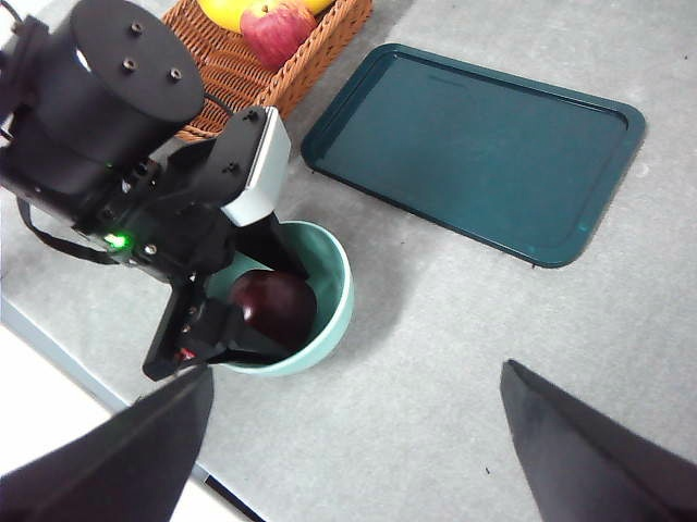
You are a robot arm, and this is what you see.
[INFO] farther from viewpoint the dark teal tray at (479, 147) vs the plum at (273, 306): dark teal tray
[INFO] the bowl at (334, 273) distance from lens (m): 0.369
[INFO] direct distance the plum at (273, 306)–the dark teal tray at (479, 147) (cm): 23.3
